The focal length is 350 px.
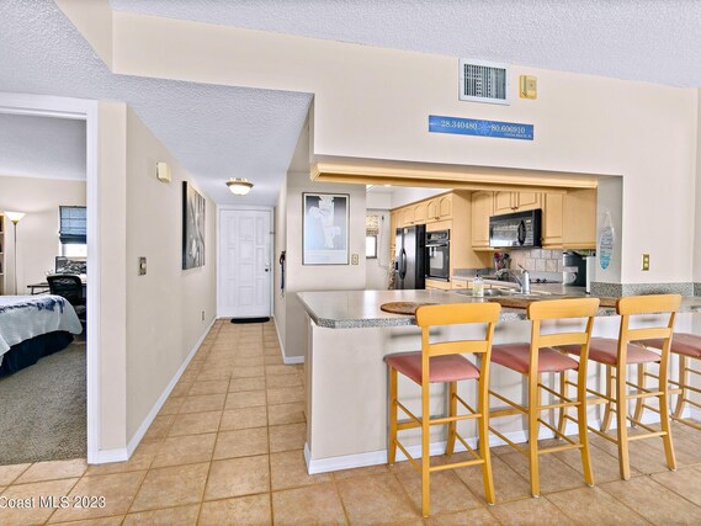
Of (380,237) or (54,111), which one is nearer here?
(54,111)

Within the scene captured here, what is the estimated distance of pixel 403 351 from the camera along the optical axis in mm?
2155

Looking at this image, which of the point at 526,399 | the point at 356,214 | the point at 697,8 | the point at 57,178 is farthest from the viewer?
the point at 57,178

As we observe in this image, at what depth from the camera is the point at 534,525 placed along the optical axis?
5.29 feet

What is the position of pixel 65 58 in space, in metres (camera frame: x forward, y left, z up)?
(1.60, 1.31, 0.94)

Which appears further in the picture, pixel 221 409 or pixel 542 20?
pixel 221 409

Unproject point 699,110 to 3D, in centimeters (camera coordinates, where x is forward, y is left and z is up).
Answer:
(270, -260, 114)

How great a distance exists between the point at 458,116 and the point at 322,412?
1970 mm

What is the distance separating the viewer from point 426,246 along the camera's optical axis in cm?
531

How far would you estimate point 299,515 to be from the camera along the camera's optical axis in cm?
165

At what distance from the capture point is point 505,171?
250 cm

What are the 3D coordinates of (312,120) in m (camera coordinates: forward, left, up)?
(2.06, 0.22, 0.83)

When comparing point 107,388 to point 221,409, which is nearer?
point 107,388

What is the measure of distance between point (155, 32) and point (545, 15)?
1.95 meters

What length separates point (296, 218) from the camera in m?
3.74

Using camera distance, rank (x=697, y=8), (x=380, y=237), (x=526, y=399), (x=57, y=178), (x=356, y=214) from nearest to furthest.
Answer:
(x=697, y=8), (x=526, y=399), (x=356, y=214), (x=57, y=178), (x=380, y=237)

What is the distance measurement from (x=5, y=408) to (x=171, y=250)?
5.62 ft

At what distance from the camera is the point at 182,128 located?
2.49m

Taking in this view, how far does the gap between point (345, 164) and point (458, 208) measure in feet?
9.54

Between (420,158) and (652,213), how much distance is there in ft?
6.16

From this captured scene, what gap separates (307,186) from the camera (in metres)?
3.75

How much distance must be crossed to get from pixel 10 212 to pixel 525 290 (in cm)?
666

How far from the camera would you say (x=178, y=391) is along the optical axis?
3.07m
